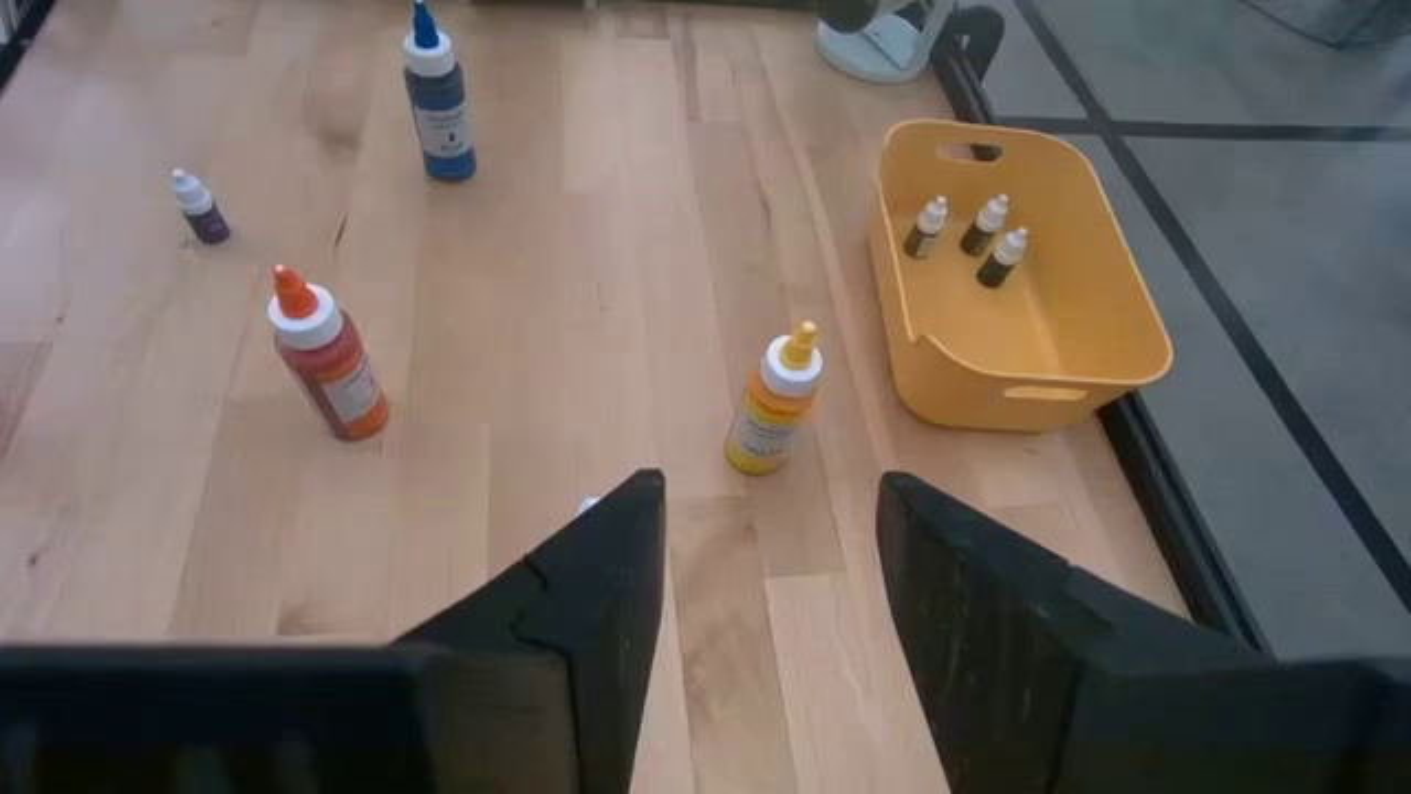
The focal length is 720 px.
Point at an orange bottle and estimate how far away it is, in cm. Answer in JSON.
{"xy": [316, 334], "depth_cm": 31.4}
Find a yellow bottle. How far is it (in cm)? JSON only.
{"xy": [781, 389], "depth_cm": 33.7}
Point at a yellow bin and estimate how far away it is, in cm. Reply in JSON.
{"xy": [1017, 353], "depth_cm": 47.7}
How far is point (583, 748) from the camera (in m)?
0.07
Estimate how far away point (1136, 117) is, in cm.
217.8
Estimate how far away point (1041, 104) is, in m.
2.15
